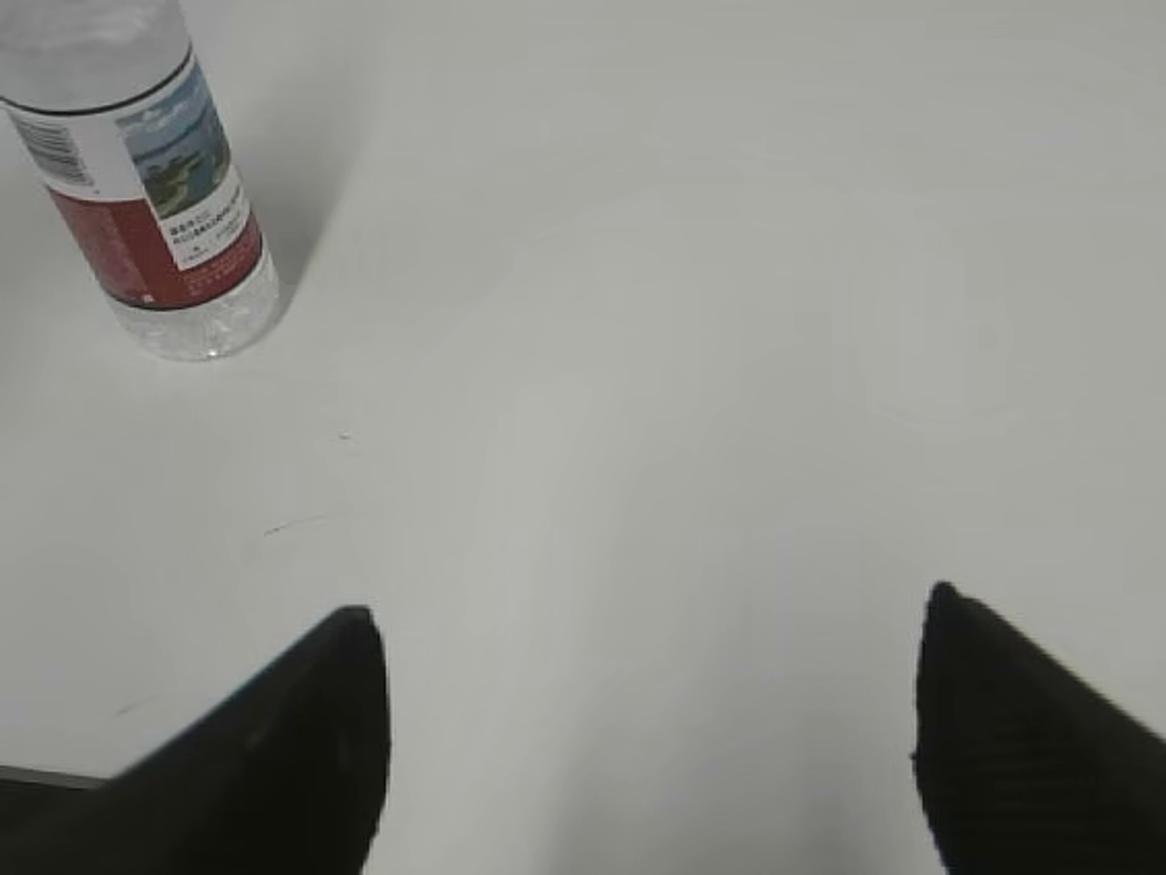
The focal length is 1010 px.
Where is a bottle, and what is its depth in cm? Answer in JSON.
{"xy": [155, 195], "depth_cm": 35.3}
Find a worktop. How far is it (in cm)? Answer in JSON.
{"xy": [783, 308], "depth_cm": 45.9}
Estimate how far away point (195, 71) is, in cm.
34.4
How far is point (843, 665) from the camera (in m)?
0.36
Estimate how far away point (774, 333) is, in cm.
45.1
